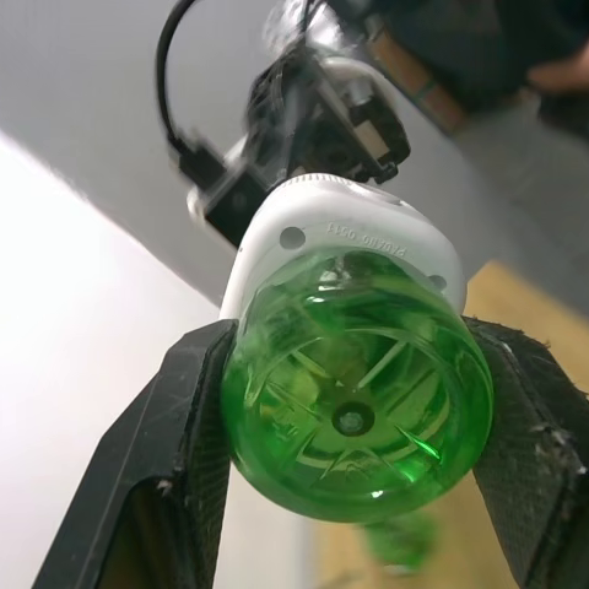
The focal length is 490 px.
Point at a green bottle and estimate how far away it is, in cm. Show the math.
Pixel: (356, 395)
Endpoints: (233, 351), (488, 428)
Apparent size = sqrt((488 - 233)^2 + (428 - 351)^2) = 266 px
Physical size: about 4.3 cm
Distance = focal length * physical size / apparent size = 490 * 4.3 / 266 = 7.9 cm
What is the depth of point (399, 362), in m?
0.074
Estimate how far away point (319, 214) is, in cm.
10.8
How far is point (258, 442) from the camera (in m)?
0.076
